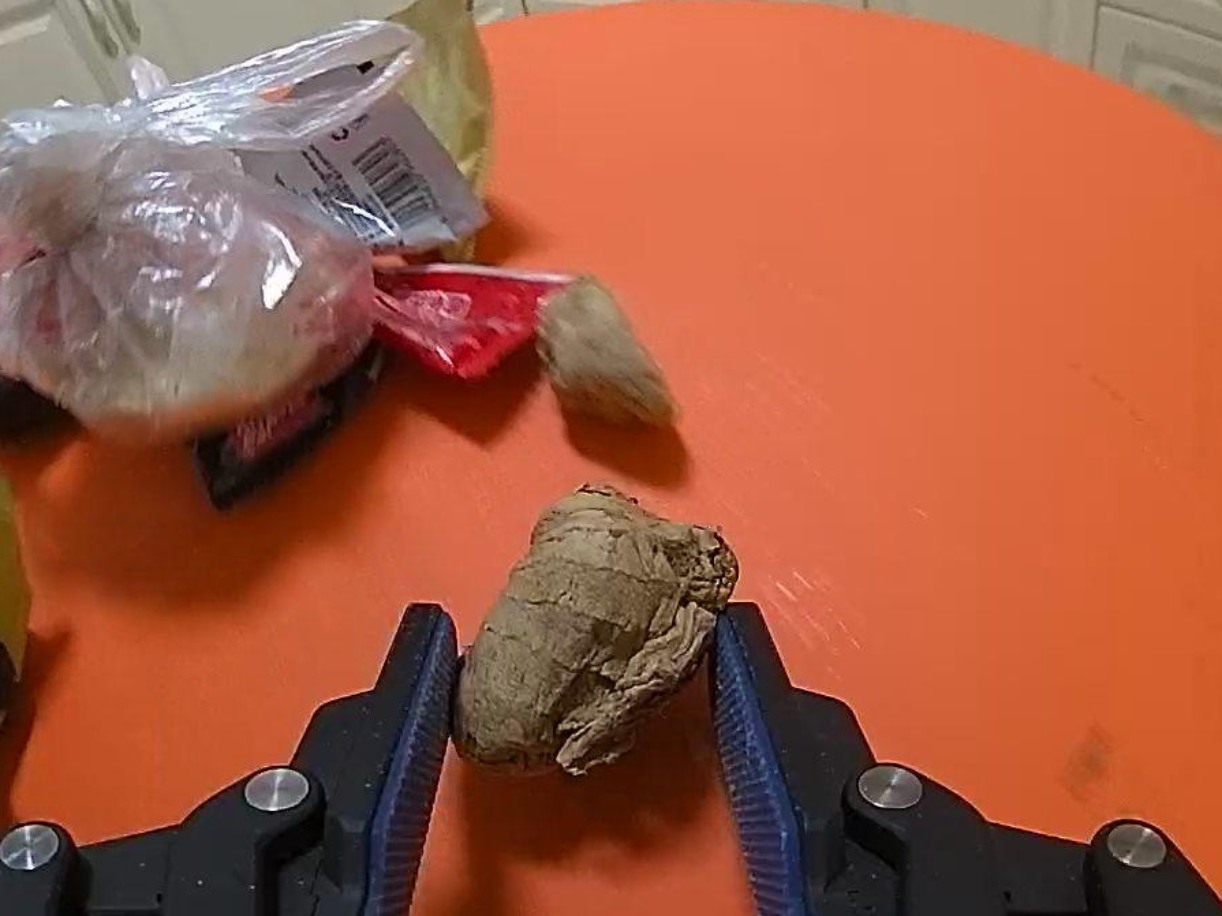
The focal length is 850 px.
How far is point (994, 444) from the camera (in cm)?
14.8
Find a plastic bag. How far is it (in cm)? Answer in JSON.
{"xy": [148, 265], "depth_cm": 15.1}
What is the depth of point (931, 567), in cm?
13.7
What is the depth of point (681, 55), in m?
0.27
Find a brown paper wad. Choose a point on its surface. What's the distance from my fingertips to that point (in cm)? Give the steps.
Where the fingertips would meet: at (580, 656), depth: about 12.9 cm
Brown paper wad: at (598, 640), depth: about 10.8 cm
Forward = object depth - fingertip depth = 10.8 - 12.9 = -2.1 cm
Right of the fingertips: about 0.2 cm
Down from the fingertips: about -0.8 cm
Straight-line distance = sqrt(forward^2 + right^2 + down^2) = sqrt((-2.1)^2 + 0.2^2 + (-0.8)^2) = 2.3 cm
